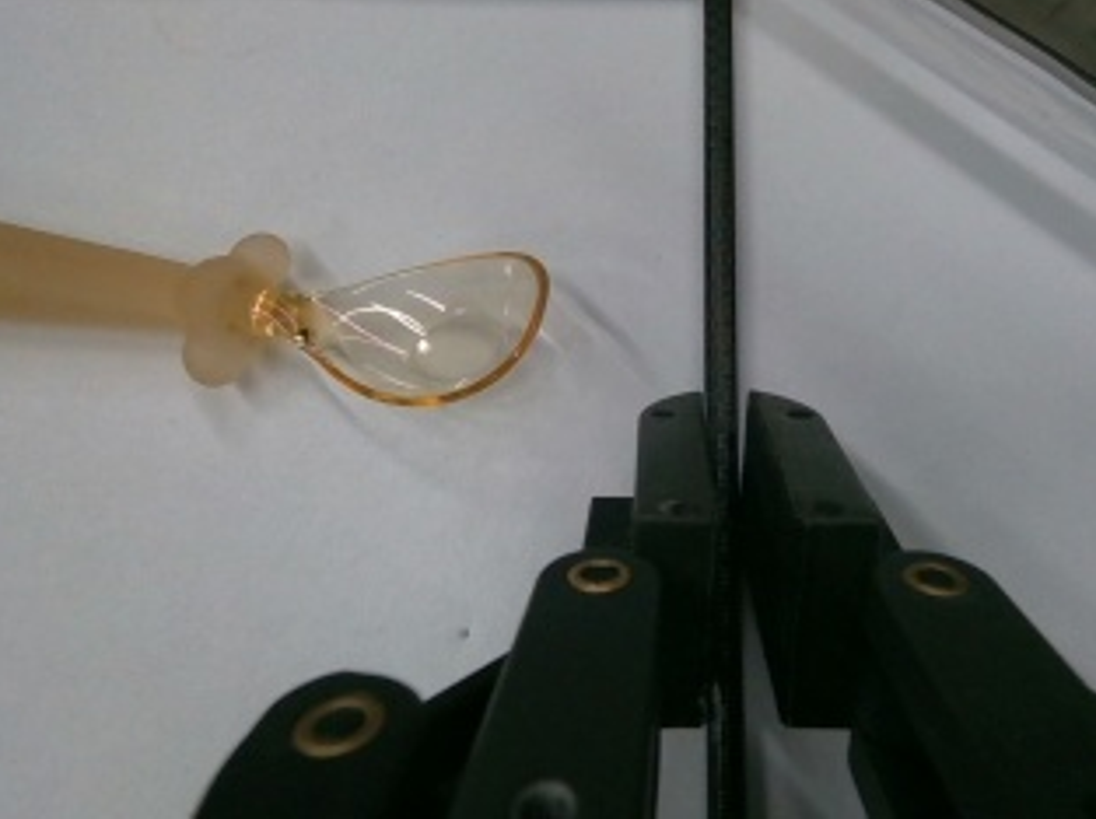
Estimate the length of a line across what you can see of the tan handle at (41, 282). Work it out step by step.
Physical span ≈ 1.4 cm
Endpoints: (37, 318), (47, 235)
Apparent span = sqrt((47 - 37)^2 + (318 - 235)^2) = 84 px
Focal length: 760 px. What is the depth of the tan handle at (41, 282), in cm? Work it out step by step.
Distance from the camera = focal length * physical span / apparent span = 760 * 1.4 / 84 = 12.7 cm
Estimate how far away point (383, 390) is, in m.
0.121
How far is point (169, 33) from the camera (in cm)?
15.8
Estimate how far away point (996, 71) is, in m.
0.142
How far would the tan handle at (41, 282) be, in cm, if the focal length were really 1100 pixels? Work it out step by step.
Distance from the camera = focal length * physical span / apparent span = 1100 * 1.4 / 84 = 18.3 cm
